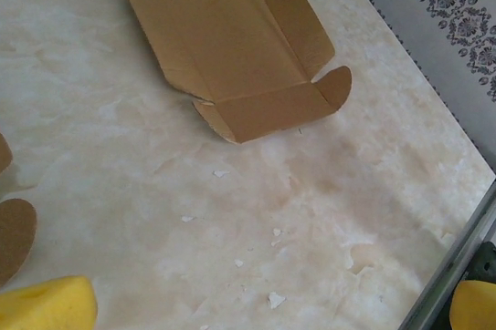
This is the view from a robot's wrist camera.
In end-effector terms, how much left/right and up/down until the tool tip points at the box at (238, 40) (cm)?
3.9 left, 2.3 up
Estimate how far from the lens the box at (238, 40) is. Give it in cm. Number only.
39.6
